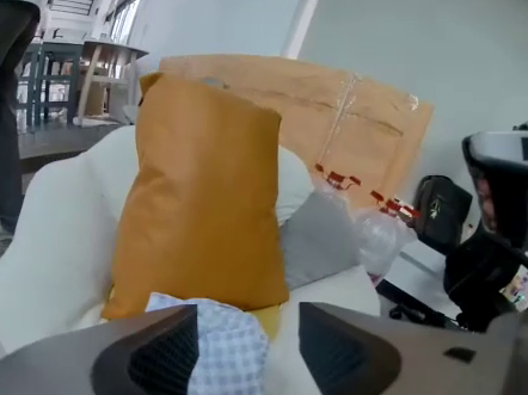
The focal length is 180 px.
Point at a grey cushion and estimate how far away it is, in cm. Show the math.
Location: (318, 240)
Opposite edges: (302, 205), (327, 276)
Size in the image = √((327 − 302)² + (276 − 205)²) = 75 px
Physical size ≈ 22.3 cm
Distance = focal length × physical size ÷ size in the image = 180 × 22.3 ÷ 75 = 53.5 cm
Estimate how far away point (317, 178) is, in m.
0.682
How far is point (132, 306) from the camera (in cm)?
24.1
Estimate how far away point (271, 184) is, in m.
0.383
